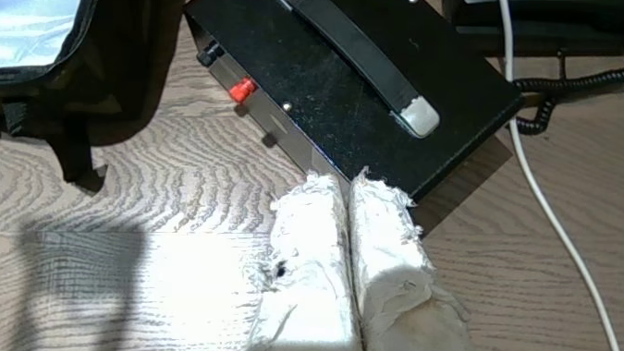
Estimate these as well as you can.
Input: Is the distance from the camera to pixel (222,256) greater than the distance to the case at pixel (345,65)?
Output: Yes
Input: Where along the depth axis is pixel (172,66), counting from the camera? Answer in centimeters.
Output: Approximately 70cm.
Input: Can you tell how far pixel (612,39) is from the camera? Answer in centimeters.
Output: 68cm.
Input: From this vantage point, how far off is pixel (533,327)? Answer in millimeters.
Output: Close to 632mm.
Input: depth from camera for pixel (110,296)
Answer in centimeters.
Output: Pixel (110,296) sits about 63cm away.
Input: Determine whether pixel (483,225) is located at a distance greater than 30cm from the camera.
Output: Yes
